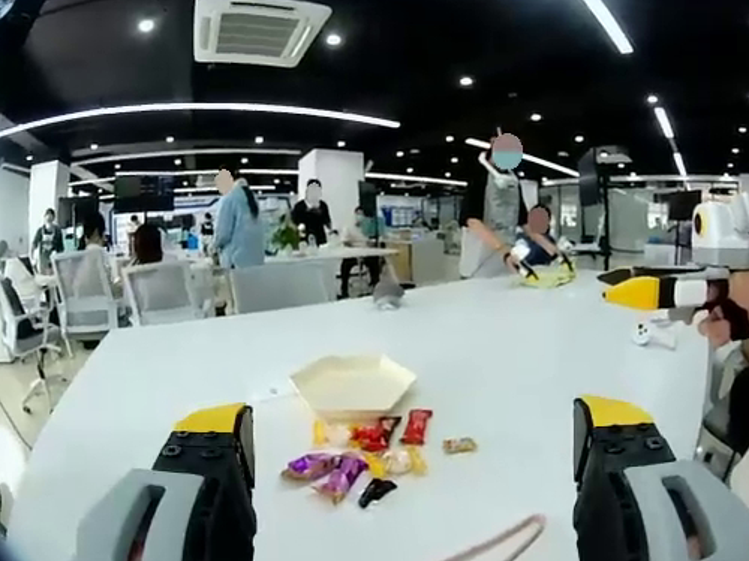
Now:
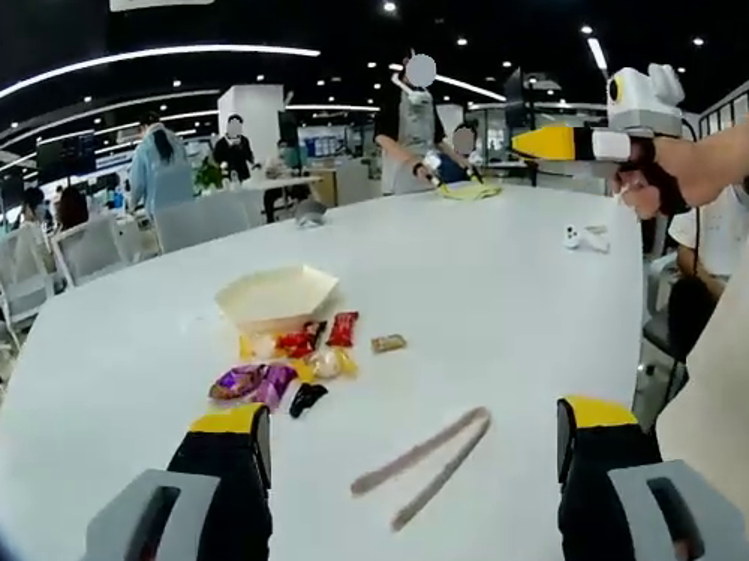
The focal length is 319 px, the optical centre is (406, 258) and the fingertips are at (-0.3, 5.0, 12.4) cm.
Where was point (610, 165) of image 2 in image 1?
[688, 309]
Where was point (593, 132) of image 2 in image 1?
[676, 282]
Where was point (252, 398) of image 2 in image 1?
[323, 485]
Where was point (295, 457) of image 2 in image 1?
[360, 543]
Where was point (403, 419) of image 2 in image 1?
[465, 520]
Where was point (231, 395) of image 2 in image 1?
[302, 478]
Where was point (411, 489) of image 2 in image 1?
out of view
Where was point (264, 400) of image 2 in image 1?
[335, 489]
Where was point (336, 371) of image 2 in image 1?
[406, 469]
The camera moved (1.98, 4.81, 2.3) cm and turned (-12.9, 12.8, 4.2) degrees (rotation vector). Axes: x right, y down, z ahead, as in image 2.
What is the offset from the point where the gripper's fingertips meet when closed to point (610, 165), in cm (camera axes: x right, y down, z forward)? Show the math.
Same point in image 1: (688, 309)
Lens distortion: too large to triangulate
Estimated depth ~ 24.0 cm
Right of the camera ~ 18.7 cm
Down from the camera ~ -8.5 cm
From the fingertips = (right, down, depth) - fingertips = (18.7, -8.5, 24.0) - (-0.3, 5.0, 12.4) = (19.0, -13.5, 11.6) cm
Would closing now pinch that exact spot? no
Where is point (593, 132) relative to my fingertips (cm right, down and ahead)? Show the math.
Same point in image 1: (676, 282)
Lens distortion: too large to triangulate
Estimated depth ~ 21.6 cm
Right of the camera ~ 15.5 cm
Down from the camera ~ -10.4 cm
From the fingertips = (right, down, depth) - fingertips = (15.5, -10.4, 21.6) - (-0.3, 5.0, 12.4) = (15.8, -15.4, 9.2) cm
Would closing now pinch that exact spot? no
